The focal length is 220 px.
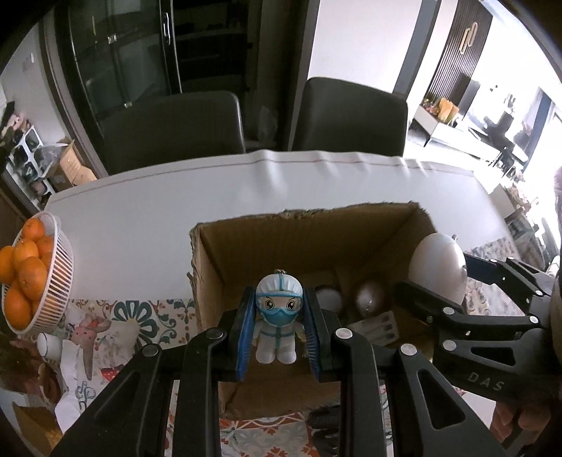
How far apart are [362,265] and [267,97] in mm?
1377

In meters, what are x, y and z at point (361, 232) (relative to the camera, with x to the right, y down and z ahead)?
(0.091, -0.008, 0.224)

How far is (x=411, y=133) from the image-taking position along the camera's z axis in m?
2.039

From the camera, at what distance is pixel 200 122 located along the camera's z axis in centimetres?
40.1

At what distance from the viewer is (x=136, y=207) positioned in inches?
13.70

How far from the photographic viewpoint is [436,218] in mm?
398

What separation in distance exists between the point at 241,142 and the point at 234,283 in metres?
0.324

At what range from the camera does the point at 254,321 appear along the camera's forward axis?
0.104 metres

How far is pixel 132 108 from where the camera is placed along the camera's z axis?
0.350 meters

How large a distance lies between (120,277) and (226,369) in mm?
324

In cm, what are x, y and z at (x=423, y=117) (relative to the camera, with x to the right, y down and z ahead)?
(167.1, -140.2, 179.2)

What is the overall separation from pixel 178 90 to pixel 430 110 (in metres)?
2.483

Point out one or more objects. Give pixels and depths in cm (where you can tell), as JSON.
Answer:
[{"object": "small masked figurine", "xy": [279, 318], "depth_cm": 10.3}, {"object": "worktop", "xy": [139, 210], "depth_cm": 34.6}, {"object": "orange basket", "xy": [53, 281]}, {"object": "open cardboard box", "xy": [266, 231], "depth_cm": 18.7}]

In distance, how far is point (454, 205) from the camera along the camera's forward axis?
16.99 inches

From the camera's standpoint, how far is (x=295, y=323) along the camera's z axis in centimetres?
10.8

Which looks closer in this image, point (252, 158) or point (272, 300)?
point (272, 300)

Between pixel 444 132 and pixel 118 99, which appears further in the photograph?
pixel 444 132

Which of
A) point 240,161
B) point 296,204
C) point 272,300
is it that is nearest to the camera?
point 272,300
